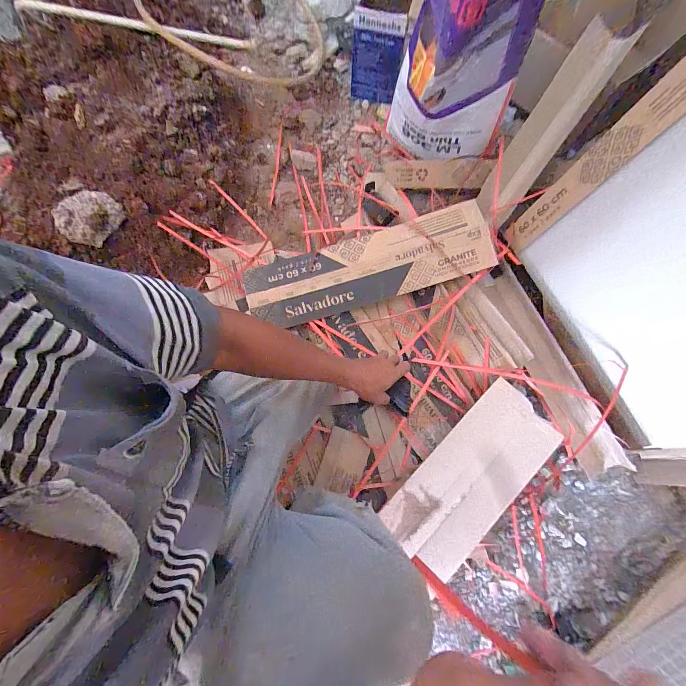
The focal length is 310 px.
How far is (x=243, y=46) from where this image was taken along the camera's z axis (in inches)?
41.02

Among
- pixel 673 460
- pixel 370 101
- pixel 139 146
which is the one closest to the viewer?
pixel 673 460

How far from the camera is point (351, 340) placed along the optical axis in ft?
2.502

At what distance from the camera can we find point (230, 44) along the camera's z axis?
1041 mm

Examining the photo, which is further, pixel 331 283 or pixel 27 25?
pixel 27 25

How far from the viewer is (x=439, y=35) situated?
603 mm

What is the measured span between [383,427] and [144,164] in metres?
0.900

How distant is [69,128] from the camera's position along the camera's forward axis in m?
0.852

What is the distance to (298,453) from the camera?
711 millimetres

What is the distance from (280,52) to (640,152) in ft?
3.774

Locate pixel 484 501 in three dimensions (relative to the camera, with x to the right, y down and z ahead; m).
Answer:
(0.285, 0.319, 0.618)

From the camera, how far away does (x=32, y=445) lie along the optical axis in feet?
0.581

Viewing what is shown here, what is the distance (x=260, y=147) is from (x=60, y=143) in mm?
546

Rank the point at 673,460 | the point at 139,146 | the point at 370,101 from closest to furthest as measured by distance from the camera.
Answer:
the point at 673,460 → the point at 139,146 → the point at 370,101

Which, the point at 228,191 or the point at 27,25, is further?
the point at 27,25

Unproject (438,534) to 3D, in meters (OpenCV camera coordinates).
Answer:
(0.191, 0.384, 0.616)

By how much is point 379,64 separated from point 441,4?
16.15 inches

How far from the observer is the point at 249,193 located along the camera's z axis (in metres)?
0.903

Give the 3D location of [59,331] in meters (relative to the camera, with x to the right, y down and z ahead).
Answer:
(-0.183, -0.007, 0.199)

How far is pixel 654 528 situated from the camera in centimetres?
66.9

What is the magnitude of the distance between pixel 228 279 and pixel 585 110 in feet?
3.240

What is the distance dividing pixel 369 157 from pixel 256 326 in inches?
31.91

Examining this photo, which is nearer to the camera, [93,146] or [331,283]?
[331,283]
